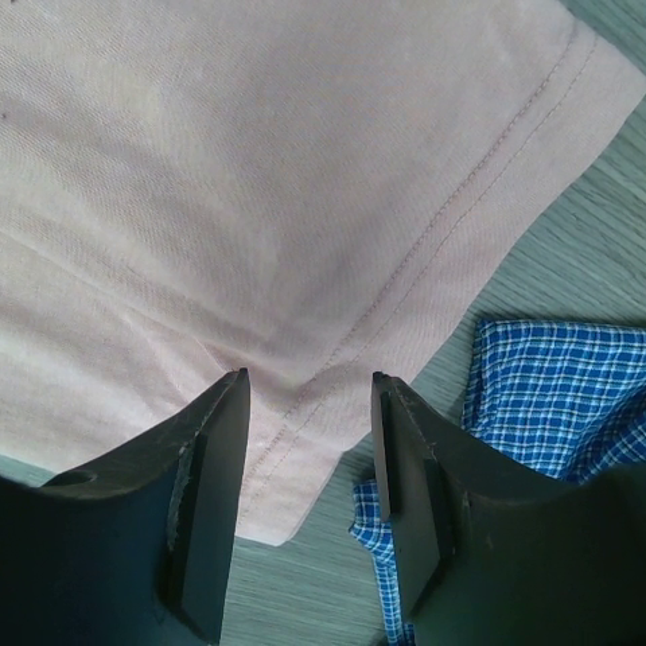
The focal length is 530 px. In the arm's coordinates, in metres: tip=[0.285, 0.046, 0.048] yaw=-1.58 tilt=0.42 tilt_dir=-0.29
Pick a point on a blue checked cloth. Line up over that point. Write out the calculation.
Blue checked cloth: pixel (576, 400)
Spot straight below the gripper: (304, 343)
Gap right in the picture: about 0.102 m
Gap up in the picture: about -0.030 m
Picture right, in the arm's axes = (cos(yaw), sin(yaw)) = (cos(-1.58), sin(-1.58)) = (-0.009, -1.000)
Picture up, in the arm's axes = (-sin(yaw), cos(yaw)) = (1.000, -0.009)
Move = gap right * picture right + gap up * picture up = 0.102 * (-0.009, -1.000) + (-0.030) * (1.000, -0.009) = (-0.031, -0.102) m
Target = tip + move = (0.285, 0.046) + (-0.031, -0.102) = (0.254, -0.056) m
Length of the move = sqrt((-0.031)^2 + (-0.102)^2) = 0.107 m
Already lined up (within 0.02 m)? 0.107 >= 0.02, so no
